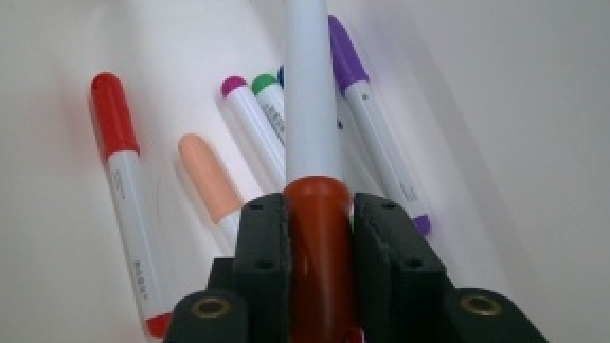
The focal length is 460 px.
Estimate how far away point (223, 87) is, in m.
0.251
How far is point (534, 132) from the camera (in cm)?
17.1
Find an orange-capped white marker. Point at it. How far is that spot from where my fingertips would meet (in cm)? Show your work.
Where the fingertips would meet: pixel (317, 226), depth: about 11.2 cm
Orange-capped white marker: pixel (202, 164), depth: about 23.3 cm
Ahead = object depth - fingertip depth = 23.3 - 11.2 = 12.1 cm
Right of the fingertips: about -4.8 cm
Down from the fingertips: about -2.4 cm
Distance = sqrt(ahead^2 + right^2 + down^2) = sqrt(12.1^2 + (-4.8)^2 + (-2.4)^2) = 13.2 cm
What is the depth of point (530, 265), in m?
0.190
